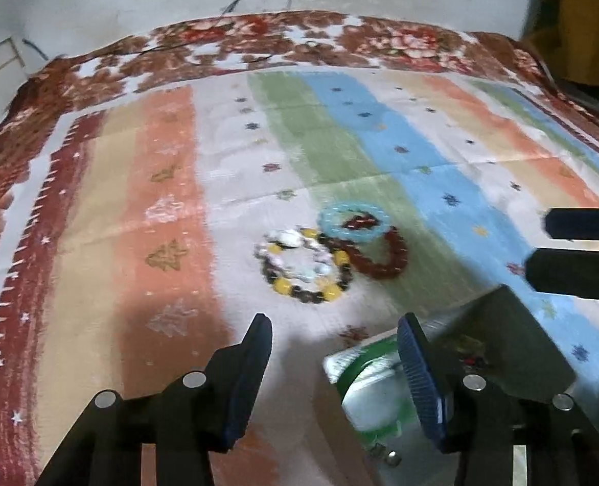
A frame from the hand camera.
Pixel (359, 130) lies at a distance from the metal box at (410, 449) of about 41.9 centimeters.
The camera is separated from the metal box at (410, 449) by 16.5 centimeters.
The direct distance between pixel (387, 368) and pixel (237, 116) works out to 42.7 centimeters.
